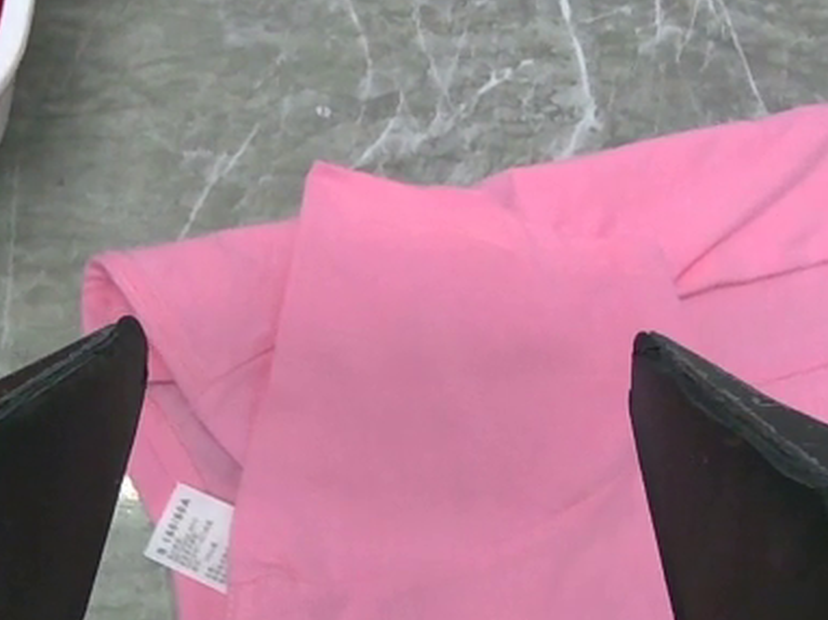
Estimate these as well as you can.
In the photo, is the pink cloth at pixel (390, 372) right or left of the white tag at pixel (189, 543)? right
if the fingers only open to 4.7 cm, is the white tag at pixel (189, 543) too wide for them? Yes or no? no
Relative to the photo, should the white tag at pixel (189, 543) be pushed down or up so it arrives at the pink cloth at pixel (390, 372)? up
